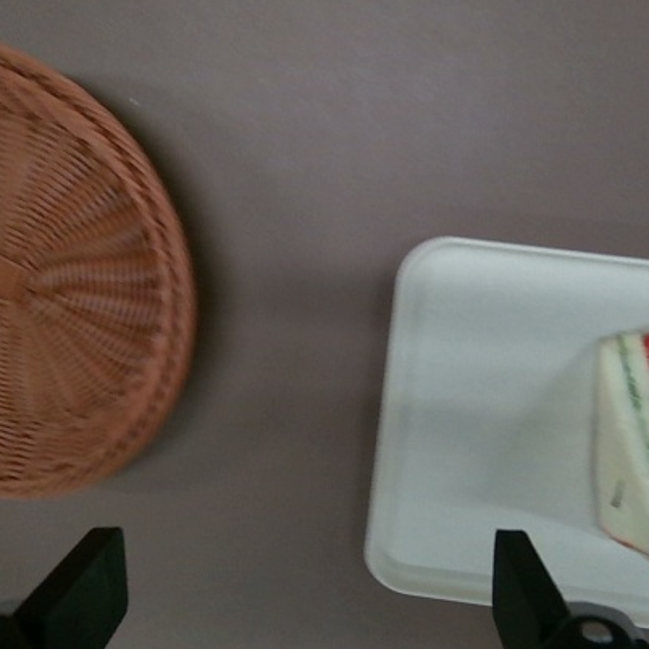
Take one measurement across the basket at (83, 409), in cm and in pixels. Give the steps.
True size ≈ 28.0 cm
Edges: (18, 54), (18, 496)
Size in pixels = 496 − 54 = 442 px
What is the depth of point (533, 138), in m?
0.39
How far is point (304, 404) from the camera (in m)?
0.45
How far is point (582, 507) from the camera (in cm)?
44.5
